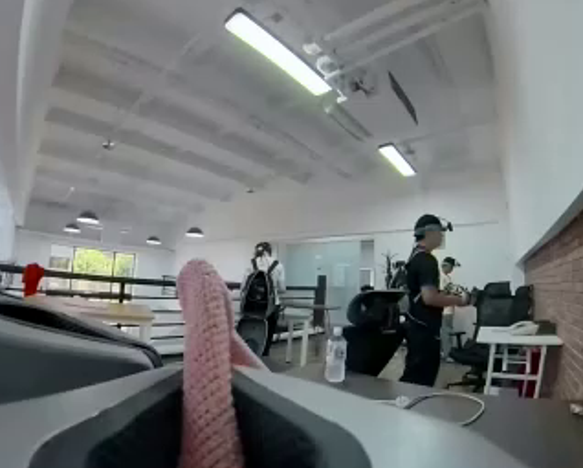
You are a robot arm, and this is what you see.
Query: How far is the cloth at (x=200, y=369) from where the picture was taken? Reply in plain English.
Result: The depth is 0.3 feet.
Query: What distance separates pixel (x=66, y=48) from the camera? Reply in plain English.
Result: 6.4 feet or so.
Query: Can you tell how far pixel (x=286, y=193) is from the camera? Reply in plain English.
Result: The depth is 20.3 feet.
